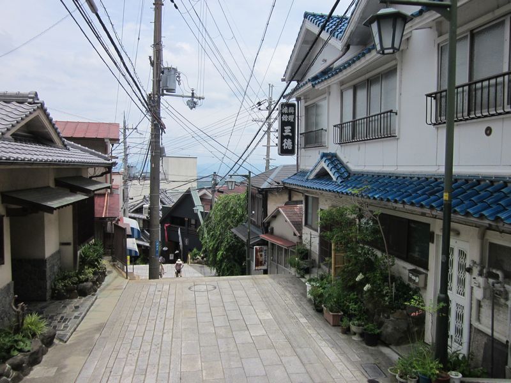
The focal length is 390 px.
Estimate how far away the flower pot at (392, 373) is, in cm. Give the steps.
Edge pixels: (391, 366), (395, 382)
Real size ≈ 29.4 cm
Size in the image = √((395 − 391)² + (382 − 366)²) = 16 px
Depth = focal length × real size ÷ size in the image = 390 × 29.4 ÷ 16 = 716.6 cm
